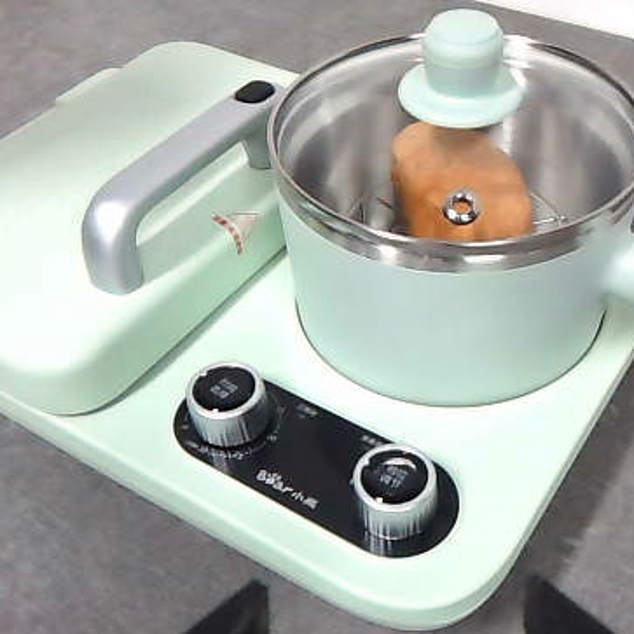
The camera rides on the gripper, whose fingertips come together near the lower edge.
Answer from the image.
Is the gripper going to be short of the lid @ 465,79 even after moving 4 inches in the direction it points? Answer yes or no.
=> yes
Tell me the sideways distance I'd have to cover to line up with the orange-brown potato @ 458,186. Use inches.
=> 1.1 inches right
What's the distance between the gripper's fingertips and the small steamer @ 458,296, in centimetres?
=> roughly 19.3 centimetres
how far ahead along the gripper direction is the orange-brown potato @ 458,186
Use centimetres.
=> roughly 22.9 centimetres
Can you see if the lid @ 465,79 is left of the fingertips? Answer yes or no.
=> no
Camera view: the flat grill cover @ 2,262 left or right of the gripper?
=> left
